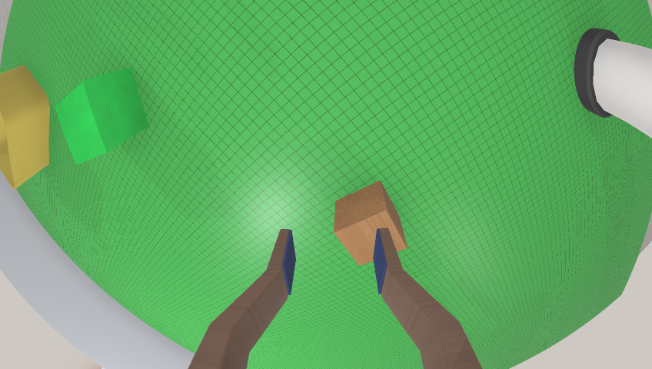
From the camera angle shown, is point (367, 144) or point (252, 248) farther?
point (252, 248)

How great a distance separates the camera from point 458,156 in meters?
0.195

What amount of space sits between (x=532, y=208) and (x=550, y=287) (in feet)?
0.762

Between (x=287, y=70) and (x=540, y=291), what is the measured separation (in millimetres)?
495

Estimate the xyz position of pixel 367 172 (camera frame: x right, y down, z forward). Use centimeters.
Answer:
(3.5, -1.0, 21.0)

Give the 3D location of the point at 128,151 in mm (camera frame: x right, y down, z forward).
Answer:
(-214, -35, 214)

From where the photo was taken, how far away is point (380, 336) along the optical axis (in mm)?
357

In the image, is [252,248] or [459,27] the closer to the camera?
[459,27]

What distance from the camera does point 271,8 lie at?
0.148 m

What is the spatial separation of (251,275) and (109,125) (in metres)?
0.230

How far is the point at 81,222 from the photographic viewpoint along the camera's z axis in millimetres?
290

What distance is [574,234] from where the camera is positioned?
9.13 inches

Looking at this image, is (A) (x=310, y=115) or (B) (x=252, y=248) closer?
(A) (x=310, y=115)

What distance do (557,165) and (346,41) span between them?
24.5 cm

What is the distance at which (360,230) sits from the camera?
7.29 inches

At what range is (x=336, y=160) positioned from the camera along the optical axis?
0.676 feet

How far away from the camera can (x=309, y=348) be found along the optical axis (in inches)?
15.63
